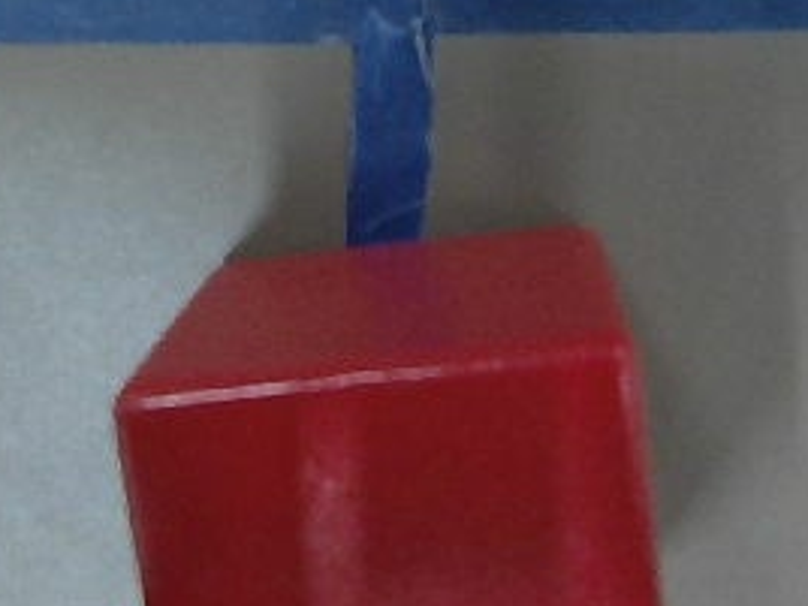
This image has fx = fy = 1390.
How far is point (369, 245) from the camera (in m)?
0.177
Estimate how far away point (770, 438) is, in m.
0.178
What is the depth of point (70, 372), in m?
0.181
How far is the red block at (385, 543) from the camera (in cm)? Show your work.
Physical span ≈ 4.8 cm
Endpoints: (142, 568), (649, 517)
Span in pixels = sqrt((649 - 142)^2 + (568 - 517)^2) = 510 px
Distance from the camera = focal length * physical span / span in pixels = 1390 * 4.8 / 510 = 13.1 cm
